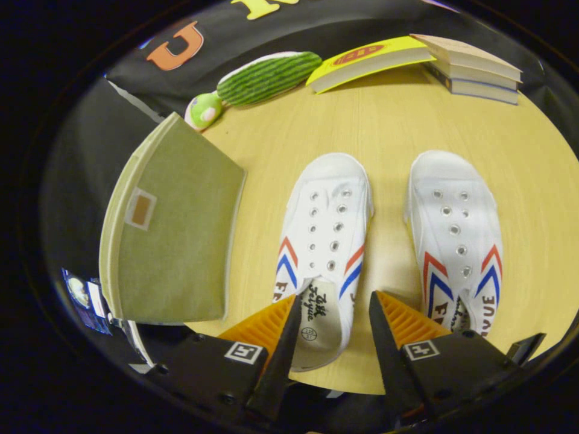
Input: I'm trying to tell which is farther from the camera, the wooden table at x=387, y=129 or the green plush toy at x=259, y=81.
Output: green plush toy
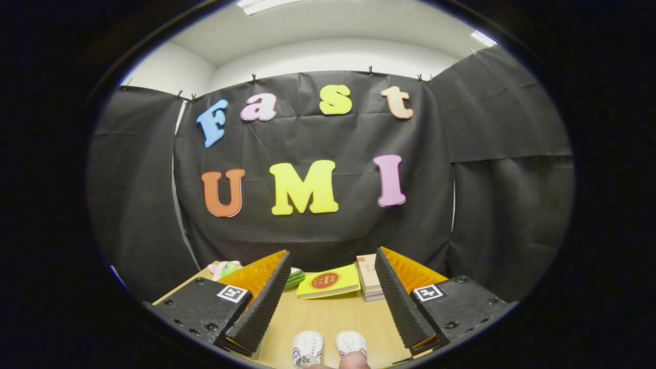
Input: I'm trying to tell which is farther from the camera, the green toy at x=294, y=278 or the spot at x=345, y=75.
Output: spot at x=345, y=75
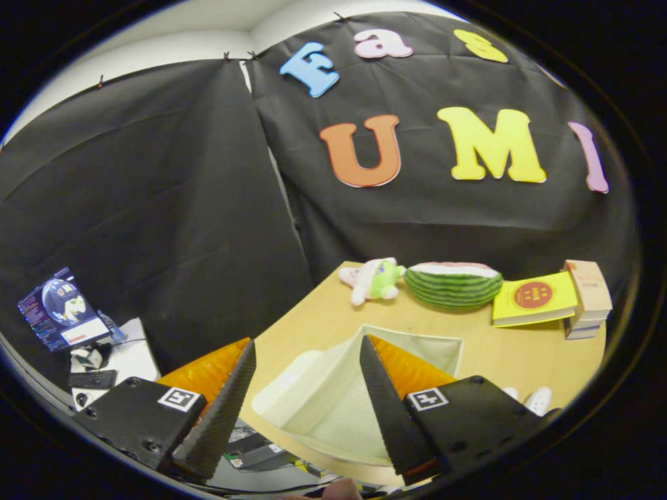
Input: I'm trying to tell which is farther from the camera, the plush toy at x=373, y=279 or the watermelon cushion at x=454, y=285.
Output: plush toy
